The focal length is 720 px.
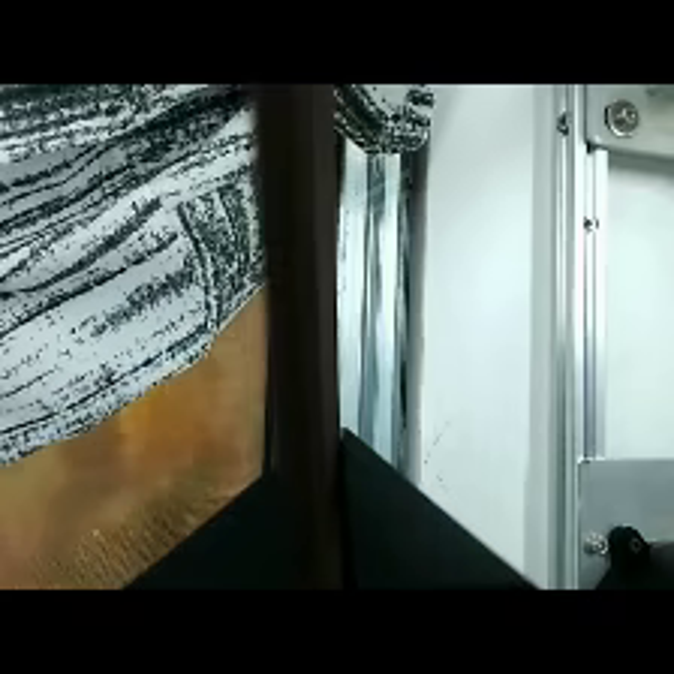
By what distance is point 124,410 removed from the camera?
0.983 feet

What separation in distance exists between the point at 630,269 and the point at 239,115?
233 millimetres

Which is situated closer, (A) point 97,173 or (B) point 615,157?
(A) point 97,173

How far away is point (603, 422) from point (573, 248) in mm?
95

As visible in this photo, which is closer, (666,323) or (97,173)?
(97,173)

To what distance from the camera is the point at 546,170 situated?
1.257 feet

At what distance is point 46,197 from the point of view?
0.909 ft

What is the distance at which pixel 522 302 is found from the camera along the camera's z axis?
37.5 centimetres

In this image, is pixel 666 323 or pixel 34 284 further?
pixel 666 323

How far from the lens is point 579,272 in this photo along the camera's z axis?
1.263ft

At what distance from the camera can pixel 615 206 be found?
1.295 ft

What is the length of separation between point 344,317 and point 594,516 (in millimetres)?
169

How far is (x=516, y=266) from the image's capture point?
37.5 cm

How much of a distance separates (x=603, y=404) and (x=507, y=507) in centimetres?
7.8

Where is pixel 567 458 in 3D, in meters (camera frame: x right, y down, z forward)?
(0.132, 0.058, 0.377)

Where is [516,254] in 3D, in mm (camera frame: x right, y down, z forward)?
(105, -49, 375)

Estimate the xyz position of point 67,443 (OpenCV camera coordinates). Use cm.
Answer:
(-9.9, 3.9, 29.2)

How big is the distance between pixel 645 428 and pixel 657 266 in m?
0.091

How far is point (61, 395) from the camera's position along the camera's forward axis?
291 mm

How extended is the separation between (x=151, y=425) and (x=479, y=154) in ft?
0.700

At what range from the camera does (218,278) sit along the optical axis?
0.307m
